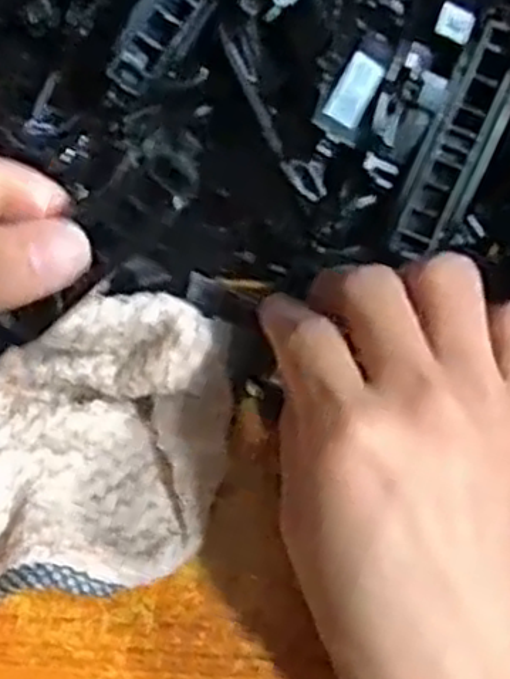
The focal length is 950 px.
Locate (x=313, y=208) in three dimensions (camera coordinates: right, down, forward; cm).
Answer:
(1.9, -4.2, 31.2)

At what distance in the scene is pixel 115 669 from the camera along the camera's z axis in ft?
0.940

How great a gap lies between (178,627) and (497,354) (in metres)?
0.131

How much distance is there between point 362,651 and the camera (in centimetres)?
22.3

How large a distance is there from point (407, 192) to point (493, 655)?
0.475 feet

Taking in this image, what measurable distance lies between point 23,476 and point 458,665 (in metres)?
0.155

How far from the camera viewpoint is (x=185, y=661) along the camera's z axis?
0.288 m

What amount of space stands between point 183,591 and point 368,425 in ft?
0.363

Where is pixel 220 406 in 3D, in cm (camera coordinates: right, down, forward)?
(-1.1, 2.1, 29.5)

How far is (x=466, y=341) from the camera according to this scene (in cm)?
24.2

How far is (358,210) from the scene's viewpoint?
308mm

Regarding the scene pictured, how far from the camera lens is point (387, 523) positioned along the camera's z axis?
0.219 meters

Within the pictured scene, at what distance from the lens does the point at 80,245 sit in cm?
22.7

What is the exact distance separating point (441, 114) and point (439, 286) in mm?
76

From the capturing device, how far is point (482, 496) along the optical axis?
22.5 centimetres

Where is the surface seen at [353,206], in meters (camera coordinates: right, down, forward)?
(0.031, -0.042, 0.308)

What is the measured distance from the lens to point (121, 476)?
0.307m
